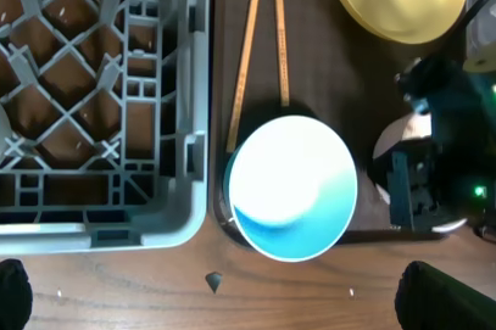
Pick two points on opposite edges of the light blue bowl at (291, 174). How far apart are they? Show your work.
True size ≈ 11.5 cm
Edge pixels: (238, 225), (348, 152)
Size in the image = √((348 - 238)² + (225 - 152)²) = 132 px
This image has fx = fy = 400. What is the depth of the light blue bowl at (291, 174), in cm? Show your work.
Depth = focal length × true size / size in the image = 400 × 11.5 / 132 = 34.8 cm
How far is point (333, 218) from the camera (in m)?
0.347
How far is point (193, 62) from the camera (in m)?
0.250
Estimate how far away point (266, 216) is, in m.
0.363
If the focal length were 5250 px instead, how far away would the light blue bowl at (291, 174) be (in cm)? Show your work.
Depth = focal length × true size / size in the image = 5250 × 11.5 / 132 = 457.4 cm
